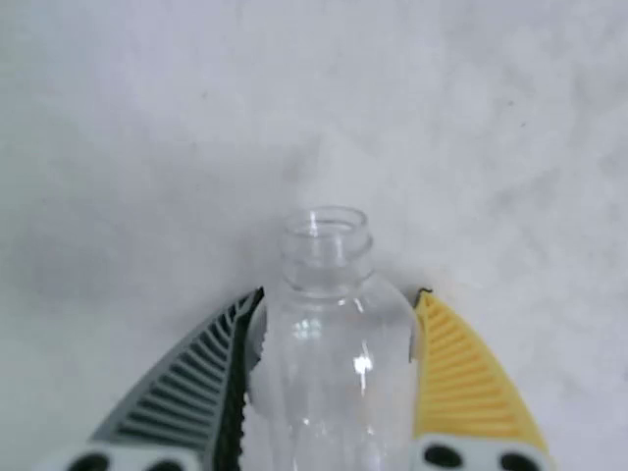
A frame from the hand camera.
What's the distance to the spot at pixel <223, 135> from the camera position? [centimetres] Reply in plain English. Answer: The camera depth at the spot at pixel <223, 135> is 10.8 cm.
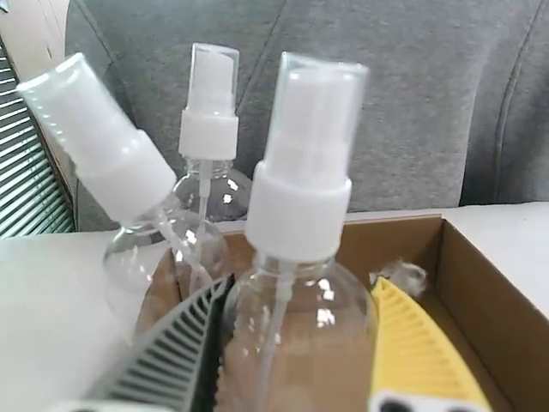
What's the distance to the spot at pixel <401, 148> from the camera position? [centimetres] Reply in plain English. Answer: The camera depth at the spot at pixel <401, 148> is 31.2 cm.
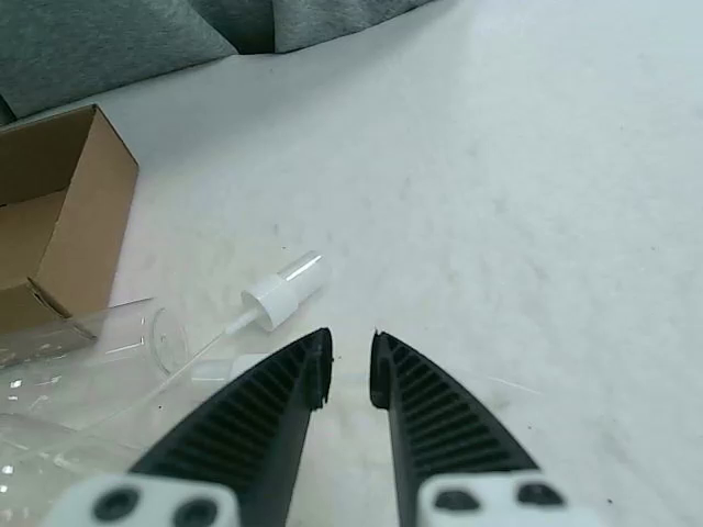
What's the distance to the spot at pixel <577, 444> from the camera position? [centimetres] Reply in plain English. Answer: The camera depth at the spot at pixel <577, 444> is 18.2 cm.
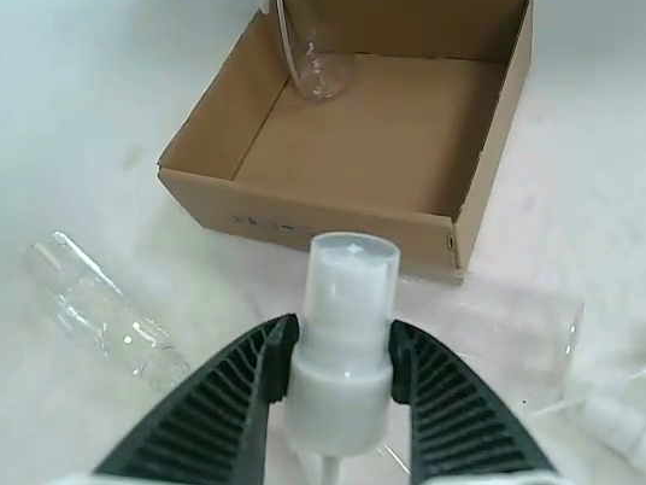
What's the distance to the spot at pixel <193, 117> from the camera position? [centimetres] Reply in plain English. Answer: The camera depth at the spot at pixel <193, 117> is 28.6 cm.
